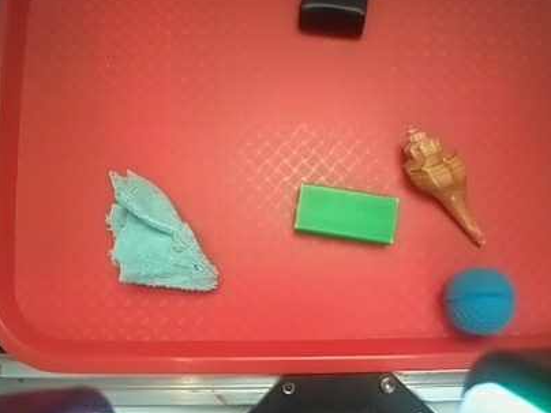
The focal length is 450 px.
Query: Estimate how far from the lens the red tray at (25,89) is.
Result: 310 millimeters.
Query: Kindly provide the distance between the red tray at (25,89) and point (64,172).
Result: 65 millimeters.
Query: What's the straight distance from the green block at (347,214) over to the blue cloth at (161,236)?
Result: 110 millimeters.
